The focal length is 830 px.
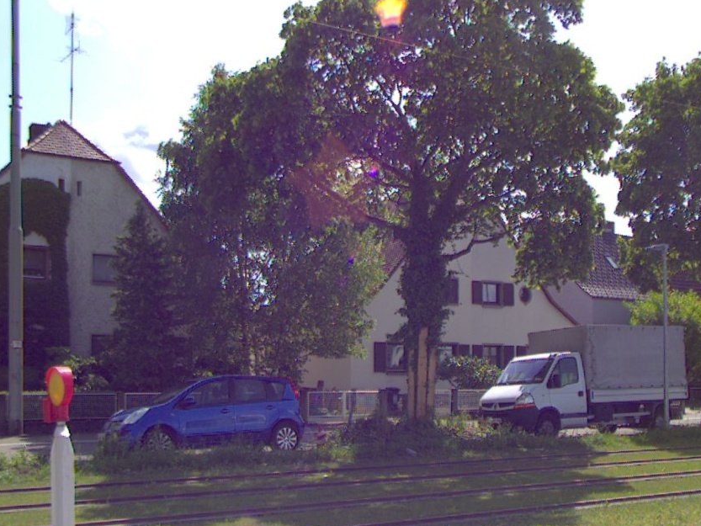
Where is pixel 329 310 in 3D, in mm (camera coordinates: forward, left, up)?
(28073, 722, -1563)

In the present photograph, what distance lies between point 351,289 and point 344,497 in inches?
612

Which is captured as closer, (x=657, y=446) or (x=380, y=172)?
(x=657, y=446)

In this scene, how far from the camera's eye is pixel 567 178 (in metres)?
19.3

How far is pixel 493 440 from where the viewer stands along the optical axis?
655 inches

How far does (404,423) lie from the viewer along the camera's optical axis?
1759 cm

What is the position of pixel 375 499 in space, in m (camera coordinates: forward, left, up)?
(9.74, -0.30, -2.72)

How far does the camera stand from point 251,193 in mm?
24487

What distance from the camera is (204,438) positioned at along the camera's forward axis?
45.0 feet

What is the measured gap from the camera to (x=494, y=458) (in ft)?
47.1

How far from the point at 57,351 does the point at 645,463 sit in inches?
687

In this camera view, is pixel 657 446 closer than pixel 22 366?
Yes

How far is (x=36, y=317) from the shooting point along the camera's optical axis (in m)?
27.0

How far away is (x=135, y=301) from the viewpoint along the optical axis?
79.5 ft

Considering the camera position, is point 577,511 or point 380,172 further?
point 380,172

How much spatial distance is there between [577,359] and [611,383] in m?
1.20

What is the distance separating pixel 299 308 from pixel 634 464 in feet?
43.5

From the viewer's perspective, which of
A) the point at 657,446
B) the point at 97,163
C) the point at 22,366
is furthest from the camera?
the point at 97,163

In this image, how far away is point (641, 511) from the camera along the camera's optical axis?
27.7ft

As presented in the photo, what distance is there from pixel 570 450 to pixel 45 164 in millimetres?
19910

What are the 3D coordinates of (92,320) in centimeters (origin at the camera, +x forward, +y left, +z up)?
(2802, 881, -188)

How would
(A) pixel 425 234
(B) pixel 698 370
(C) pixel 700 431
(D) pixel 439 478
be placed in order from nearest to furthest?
(D) pixel 439 478 → (A) pixel 425 234 → (C) pixel 700 431 → (B) pixel 698 370

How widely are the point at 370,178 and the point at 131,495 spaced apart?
1216 cm
